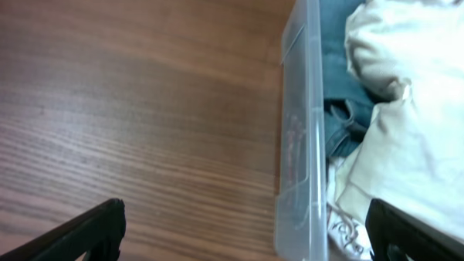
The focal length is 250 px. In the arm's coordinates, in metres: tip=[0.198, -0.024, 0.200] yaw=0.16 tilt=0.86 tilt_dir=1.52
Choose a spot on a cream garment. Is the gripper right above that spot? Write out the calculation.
Cream garment: pixel (419, 164)
Going straight down, the gripper lands at: (202, 217)
Offset right in the image ~ 0.178 m
Offset up in the image ~ 0.044 m
Image right, in the arm's axes = (cos(yaw), sin(yaw)) = (cos(0.16), sin(0.16)) = (0.987, 0.159)
Image up, in the arm's axes = (-sin(yaw), cos(yaw)) = (-0.159, 0.987)
Move = offset right * image right + offset up * image up = 0.178 * (0.987, 0.159) + 0.044 * (-0.159, 0.987) = (0.169, 0.072) m
New position = tip + move = (0.198, -0.024) + (0.169, 0.072) = (0.367, 0.048) m
Distance to move = sqrt(0.169**2 + 0.072**2) = 0.184 m
Lined up (within 0.02 m)? 0.184 >= 0.02, so no
